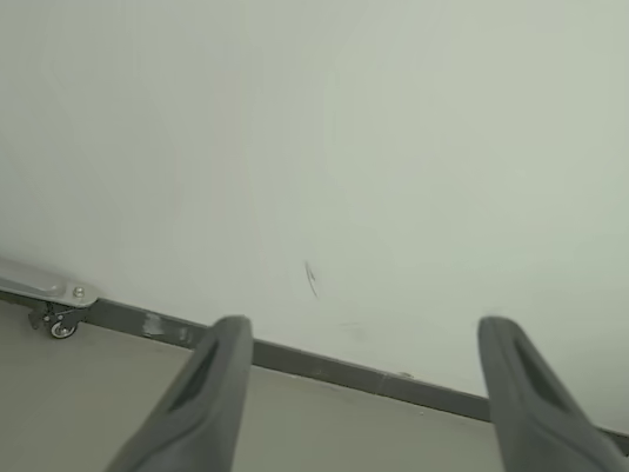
Point (68, 296) appears at a camera distance of 33.5 inches.
Point (423, 463) has a depth from the camera of 33.2 inches.
The depth gap between point (432, 131) and the farther point (294, 346) is 7.0 inches.
Relative to the camera, point (385, 356) sits at a depth of 36.4 inches.
Point (466, 4) appears at a camera distance of 26.8 inches.
In the real scene, point (466, 4) and point (613, 50) are separated by 7.6 inches, point to point.
From where the picture was taken, point (613, 50) is about 27.0 inches away.
